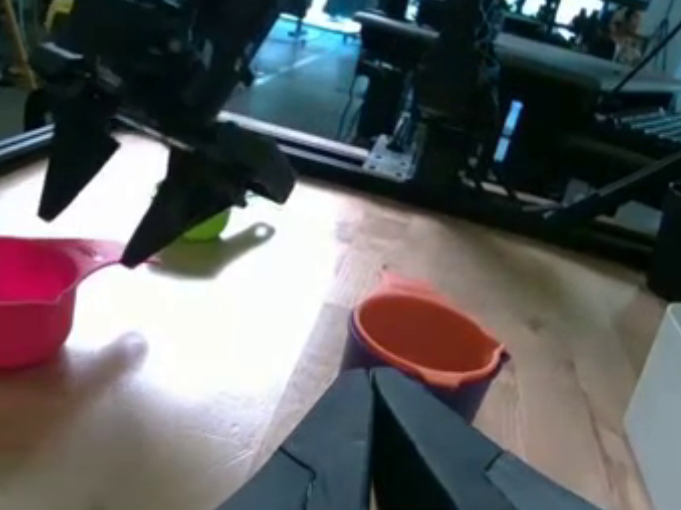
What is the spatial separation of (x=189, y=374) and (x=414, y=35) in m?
0.977

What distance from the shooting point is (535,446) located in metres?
0.387

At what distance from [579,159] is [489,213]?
370 millimetres

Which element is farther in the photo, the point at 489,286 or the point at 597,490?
the point at 489,286

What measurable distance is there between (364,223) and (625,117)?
0.702 meters

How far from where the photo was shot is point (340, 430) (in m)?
0.079

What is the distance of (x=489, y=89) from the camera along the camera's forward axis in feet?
2.272

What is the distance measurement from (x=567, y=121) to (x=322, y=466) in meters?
1.094

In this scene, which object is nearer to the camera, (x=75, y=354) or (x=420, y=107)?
(x=75, y=354)

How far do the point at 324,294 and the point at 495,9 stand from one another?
13.74 inches

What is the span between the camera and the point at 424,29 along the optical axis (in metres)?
1.205

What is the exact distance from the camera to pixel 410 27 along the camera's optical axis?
1.219 metres

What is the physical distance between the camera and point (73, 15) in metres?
0.347

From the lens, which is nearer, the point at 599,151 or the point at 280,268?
the point at 280,268

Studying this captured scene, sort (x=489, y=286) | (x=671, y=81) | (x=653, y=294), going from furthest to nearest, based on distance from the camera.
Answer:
(x=671, y=81) > (x=653, y=294) > (x=489, y=286)

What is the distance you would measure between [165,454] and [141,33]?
214 millimetres

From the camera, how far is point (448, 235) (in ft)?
2.296

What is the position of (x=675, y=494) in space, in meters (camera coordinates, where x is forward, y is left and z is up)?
(0.331, -0.171, -0.123)

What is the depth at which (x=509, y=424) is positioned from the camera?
40.3 centimetres

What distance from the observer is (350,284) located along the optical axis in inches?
21.13

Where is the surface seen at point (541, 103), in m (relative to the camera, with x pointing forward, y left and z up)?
(1.075, -0.321, 0.242)

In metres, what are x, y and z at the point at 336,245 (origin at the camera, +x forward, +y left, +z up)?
(0.604, 0.005, 0.008)

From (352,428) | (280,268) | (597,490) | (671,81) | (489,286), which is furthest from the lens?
(671,81)
